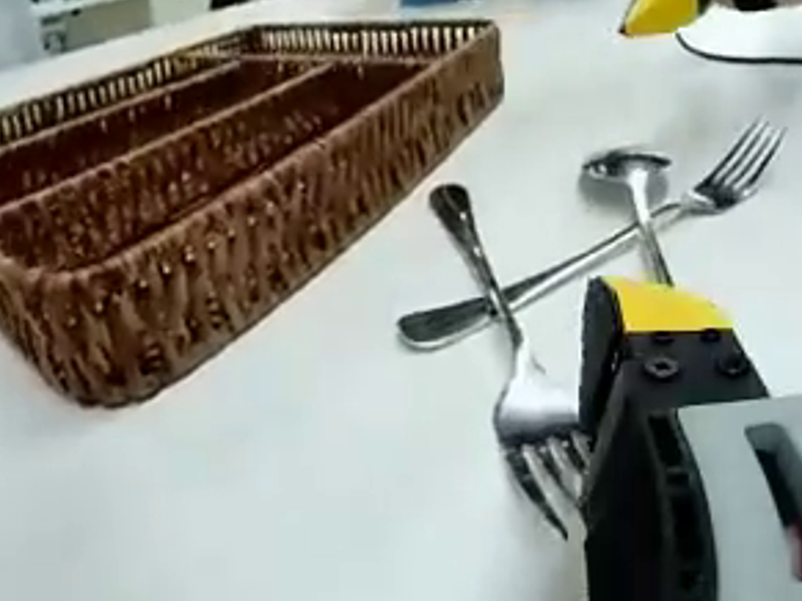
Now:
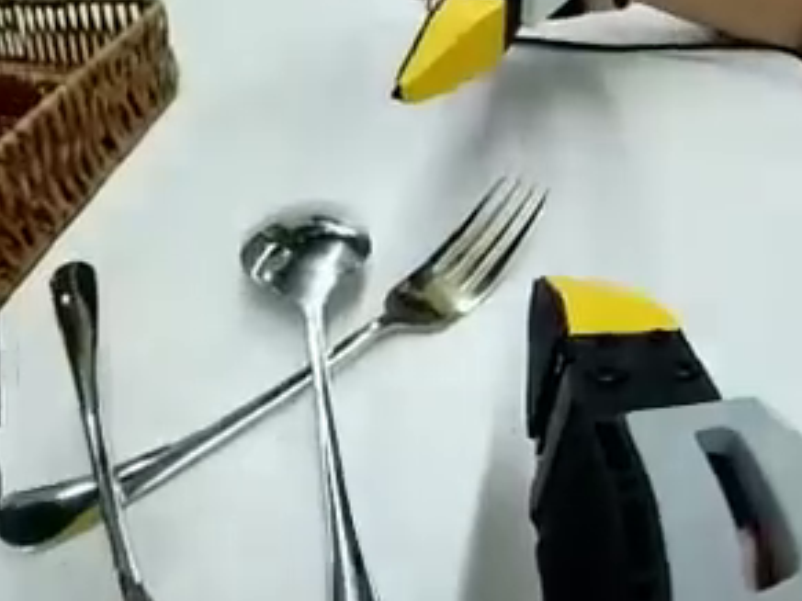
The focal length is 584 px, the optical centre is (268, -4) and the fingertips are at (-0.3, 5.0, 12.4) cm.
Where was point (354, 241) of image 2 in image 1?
[659, 159]
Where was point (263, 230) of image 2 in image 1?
[593, 156]
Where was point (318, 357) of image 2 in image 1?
[644, 214]
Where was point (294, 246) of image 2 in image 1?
[618, 161]
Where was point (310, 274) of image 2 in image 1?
[631, 173]
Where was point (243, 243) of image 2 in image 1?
[583, 163]
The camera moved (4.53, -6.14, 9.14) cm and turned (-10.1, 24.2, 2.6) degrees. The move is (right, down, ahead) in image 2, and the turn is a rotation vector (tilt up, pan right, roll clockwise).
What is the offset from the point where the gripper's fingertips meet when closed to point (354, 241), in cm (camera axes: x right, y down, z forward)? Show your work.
Match in image 1: (659, 159)
Lens distortion: significant, but it mostly cancels in the depth
Without the rotation = (659, 159) rotated by (10.1, -24.2, -2.6) degrees = (364, 25)
Disparity in y = 25 - 241 = -216 px
Pixels from centre = 25 - (-4) = 29 px
Depth = (focal length * move down - pixels from centre * move ahead) / disparity = (584 * (-6.14) - 29 * 9.14) / (-216) = (-3585.76 - 265.06) / (-216) = -3850.82 / (-216) = 17.8 cm
Right of the camera ≈ 2.8 cm
Down from the camera ≈ 8.1 cm
From the fingertips = (right, down, depth) - fingertips = (2.8, 8.1, 17.8) - (-0.3, 5.0, 12.4) = (3.1, 3.1, 5.4) cm
Between the fingers? no
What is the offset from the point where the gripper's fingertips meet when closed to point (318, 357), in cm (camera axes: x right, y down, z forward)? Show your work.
Match in image 1: (644, 214)
Lens distortion: significant, but it mostly cancels in the depth
Without the rotation = (644, 214) rotated by (10.1, -24.2, -2.6) degrees = (353, 70)
Disparity in y = 70 - 357 = -287 px
Pixels from centre = 70 - (-4) = 74 px
Depth = (focal length * move down - pixels from centre * move ahead) / disparity = (584 * (-6.14) - 74 * 9.14) / (-287) = (-3585.76 - 676.36) / (-287) = -4262.12 / (-287) = 14.9 cm
Right of the camera ≈ 1.5 cm
Down from the camera ≈ 10.7 cm
From the fingertips = (right, down, depth) - fingertips = (1.5, 10.7, 14.9) - (-0.3, 5.0, 12.4) = (1.8, 5.7, 2.5) cm
Between the fingers? no
